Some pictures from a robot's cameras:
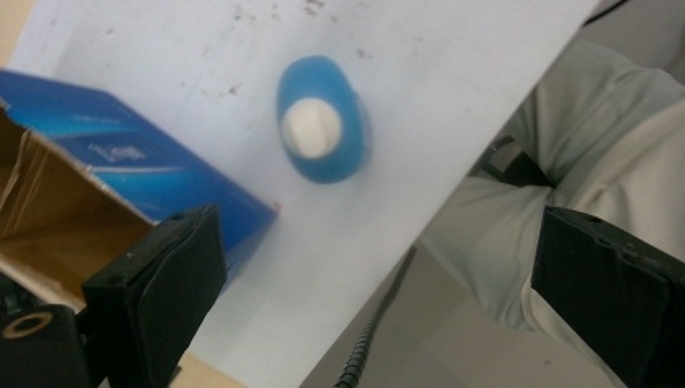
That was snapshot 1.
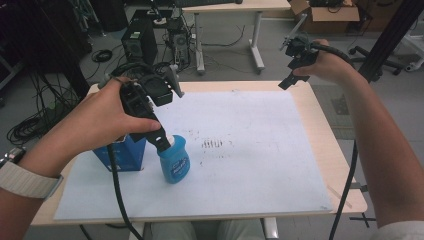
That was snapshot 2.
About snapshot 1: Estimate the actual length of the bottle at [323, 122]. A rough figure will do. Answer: 81 millimetres
